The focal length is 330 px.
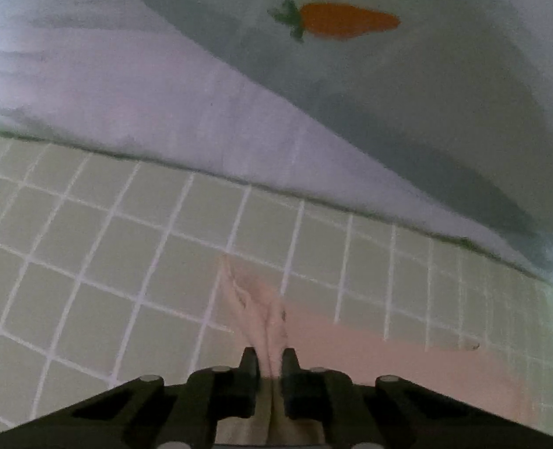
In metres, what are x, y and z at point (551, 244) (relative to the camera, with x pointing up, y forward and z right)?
(-0.005, 0.214, 0.241)

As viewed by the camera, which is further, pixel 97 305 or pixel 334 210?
pixel 334 210

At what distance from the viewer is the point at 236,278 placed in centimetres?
19.8

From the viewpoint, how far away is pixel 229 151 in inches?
8.65

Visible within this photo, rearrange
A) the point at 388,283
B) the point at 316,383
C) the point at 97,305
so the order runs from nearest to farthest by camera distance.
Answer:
the point at 316,383 < the point at 97,305 < the point at 388,283

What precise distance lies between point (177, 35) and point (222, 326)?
0.189 m

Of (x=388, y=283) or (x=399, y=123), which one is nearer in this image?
(x=399, y=123)

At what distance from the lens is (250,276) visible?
201 millimetres

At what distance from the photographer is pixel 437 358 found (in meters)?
0.212

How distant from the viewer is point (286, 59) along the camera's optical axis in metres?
0.182

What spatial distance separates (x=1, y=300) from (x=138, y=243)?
0.328 ft

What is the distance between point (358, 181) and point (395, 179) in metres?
0.028

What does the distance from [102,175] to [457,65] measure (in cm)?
23.0

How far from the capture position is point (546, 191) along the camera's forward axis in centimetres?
17.6

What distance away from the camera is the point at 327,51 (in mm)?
169

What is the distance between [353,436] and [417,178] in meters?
0.203

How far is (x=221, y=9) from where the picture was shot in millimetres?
163

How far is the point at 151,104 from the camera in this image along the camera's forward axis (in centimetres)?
20.3

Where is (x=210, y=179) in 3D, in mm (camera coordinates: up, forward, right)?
(33, 226, -45)

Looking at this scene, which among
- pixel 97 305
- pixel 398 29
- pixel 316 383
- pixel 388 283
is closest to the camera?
pixel 316 383

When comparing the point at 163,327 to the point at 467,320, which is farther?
the point at 467,320

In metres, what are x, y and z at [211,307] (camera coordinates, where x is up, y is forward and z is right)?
(-0.048, 0.186, -0.038)

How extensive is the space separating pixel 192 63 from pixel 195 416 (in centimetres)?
20.7
